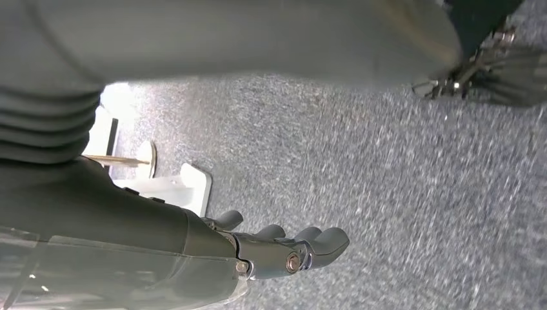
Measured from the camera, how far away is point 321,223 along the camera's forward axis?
0.752 meters
